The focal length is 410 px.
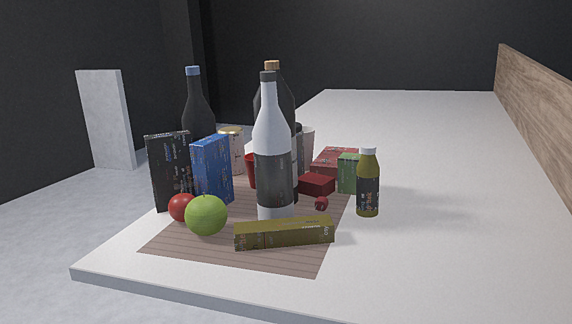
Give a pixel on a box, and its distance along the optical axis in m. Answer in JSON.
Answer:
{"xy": [212, 167], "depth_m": 0.872}

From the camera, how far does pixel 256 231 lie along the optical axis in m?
0.740

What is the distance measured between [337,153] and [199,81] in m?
0.425

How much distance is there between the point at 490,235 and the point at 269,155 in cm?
43.3

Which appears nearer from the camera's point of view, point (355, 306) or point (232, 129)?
point (355, 306)

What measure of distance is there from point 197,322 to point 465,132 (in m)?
1.199

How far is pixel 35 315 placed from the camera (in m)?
1.666

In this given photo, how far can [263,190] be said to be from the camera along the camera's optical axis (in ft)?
2.664

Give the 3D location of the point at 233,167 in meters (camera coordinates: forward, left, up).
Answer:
(1.096, 0.140, -0.013)

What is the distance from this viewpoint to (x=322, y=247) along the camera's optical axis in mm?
749

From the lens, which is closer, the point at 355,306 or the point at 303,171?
the point at 355,306

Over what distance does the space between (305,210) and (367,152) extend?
18.9 centimetres

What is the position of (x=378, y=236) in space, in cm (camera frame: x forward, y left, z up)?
(77.7, -17.4, -14.0)

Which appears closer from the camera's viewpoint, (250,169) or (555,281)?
(555,281)

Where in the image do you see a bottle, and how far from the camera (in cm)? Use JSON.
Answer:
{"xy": [272, 155], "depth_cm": 78.2}

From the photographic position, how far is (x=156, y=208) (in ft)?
3.033

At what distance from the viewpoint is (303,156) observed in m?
1.023

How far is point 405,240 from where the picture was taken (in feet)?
2.490

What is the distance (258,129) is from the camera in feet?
2.561
